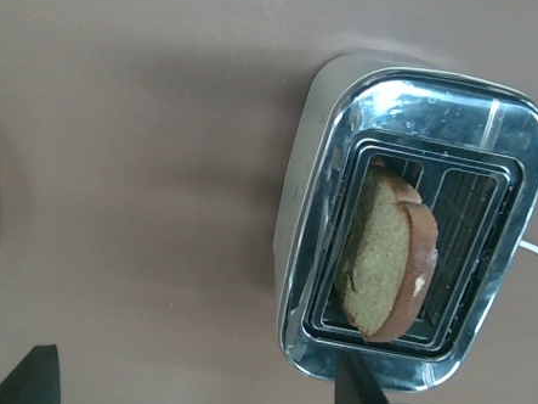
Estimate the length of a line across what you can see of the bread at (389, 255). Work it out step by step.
Real size ~ 10.8 cm
Opposite edges: (365, 338), (410, 185)
Size in pixels = sqrt((410 - 365)**2 + (338 - 185)**2) = 159 px
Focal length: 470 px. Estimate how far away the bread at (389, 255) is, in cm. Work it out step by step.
Depth = focal length * real size / size in pixels = 470 * 10.8 / 159 = 31.9 cm
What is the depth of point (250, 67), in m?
0.477
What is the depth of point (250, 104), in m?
0.490
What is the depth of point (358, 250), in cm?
35.1
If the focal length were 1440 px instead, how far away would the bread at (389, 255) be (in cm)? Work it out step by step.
Depth = focal length * real size / size in pixels = 1440 * 10.8 / 159 = 97.8 cm
